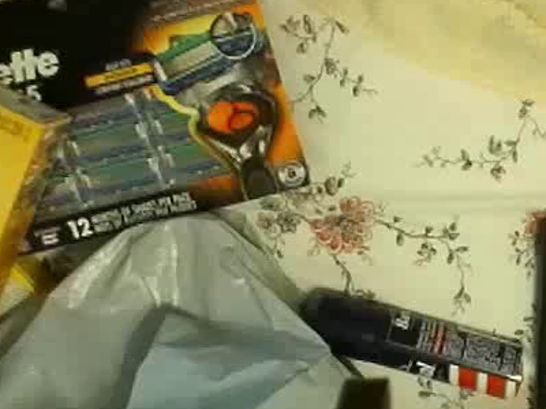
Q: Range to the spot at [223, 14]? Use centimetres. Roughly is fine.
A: 55 cm
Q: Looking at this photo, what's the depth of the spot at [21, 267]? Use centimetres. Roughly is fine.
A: 61 cm
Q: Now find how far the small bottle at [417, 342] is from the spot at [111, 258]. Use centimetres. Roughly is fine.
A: 18 cm
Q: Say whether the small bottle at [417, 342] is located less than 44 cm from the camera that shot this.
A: no
